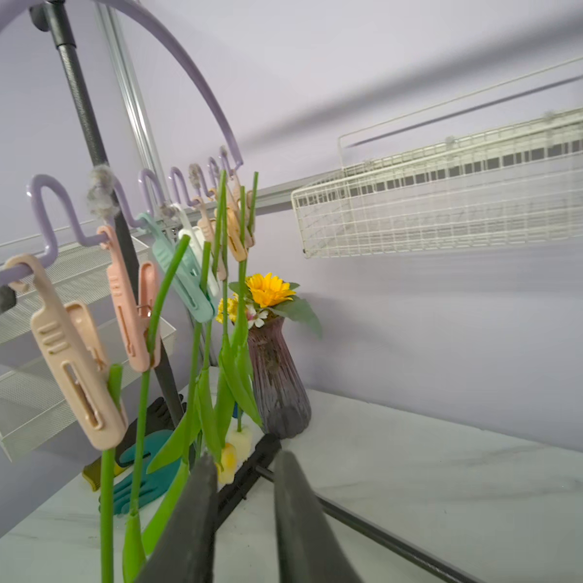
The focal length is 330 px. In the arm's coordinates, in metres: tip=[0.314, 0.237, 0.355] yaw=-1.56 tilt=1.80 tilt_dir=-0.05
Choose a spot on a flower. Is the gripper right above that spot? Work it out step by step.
Flower: pixel (269, 290)
Spot straight below the gripper: below the image
Gap right in the image ≈ 0.023 m
Gap up in the image ≈ 0.394 m
Image right, in the arm's axes = (cos(yaw), sin(yaw)) = (cos(-1.56), sin(-1.56)) = (0.011, -1.000)
Image up, in the arm's axes = (-sin(yaw), cos(yaw)) = (1.000, 0.011)
Move = gap right * image right + gap up * image up = 0.023 * (0.011, -1.000) + 0.394 * (1.000, 0.011) = (0.394, -0.019) m
New position = tip + move = (0.314, 0.237) + (0.394, -0.019) = (0.708, 0.218) m
Length of the move = sqrt(0.394^2 + (-0.019)^2) = 0.394 m
Lined up (within 0.02 m)? 0.394 >= 0.02, so no
